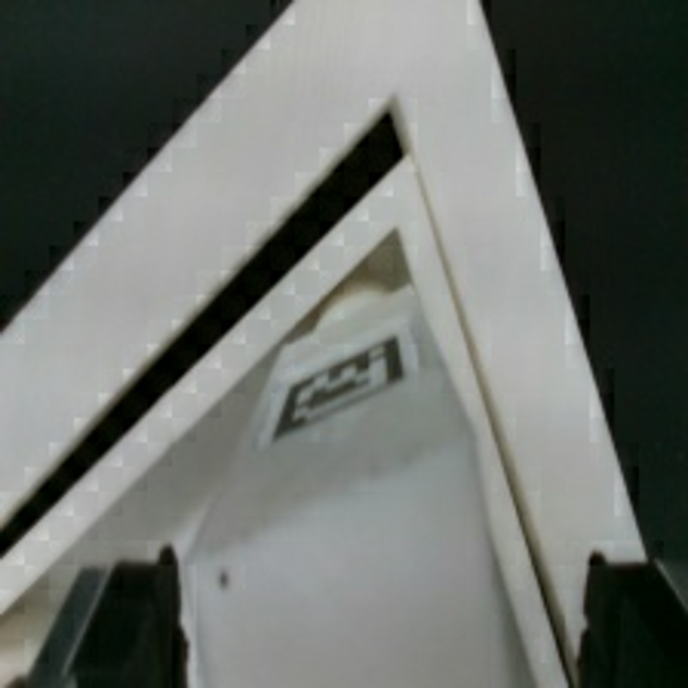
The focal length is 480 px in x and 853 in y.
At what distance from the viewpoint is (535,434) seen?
0.109m

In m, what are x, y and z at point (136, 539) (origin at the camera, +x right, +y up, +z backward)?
(-0.062, -0.033, -0.143)

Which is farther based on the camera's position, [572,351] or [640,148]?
[640,148]

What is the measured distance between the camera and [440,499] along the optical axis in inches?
2.12

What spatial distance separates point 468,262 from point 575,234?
4.6 centimetres

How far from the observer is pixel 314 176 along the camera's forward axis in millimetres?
106

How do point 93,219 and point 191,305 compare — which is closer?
point 191,305

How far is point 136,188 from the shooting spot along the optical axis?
10.7 cm

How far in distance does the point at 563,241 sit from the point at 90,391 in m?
0.122

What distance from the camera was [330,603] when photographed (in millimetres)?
55

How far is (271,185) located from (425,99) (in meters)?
0.035

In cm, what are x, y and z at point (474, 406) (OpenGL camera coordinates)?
(2.8, -0.9, -11.0)

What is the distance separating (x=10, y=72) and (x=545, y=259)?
0.142 metres

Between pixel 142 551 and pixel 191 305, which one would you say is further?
pixel 142 551

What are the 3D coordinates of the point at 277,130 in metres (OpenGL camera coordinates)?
(-0.015, 0.025, -0.105)

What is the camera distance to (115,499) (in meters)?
0.114

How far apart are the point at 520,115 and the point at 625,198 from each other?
0.031m

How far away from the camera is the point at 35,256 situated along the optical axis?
13.8 centimetres

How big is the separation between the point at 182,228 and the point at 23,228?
0.208 feet

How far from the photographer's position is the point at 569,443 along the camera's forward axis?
10.8cm

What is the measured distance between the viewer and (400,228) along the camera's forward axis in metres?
0.106
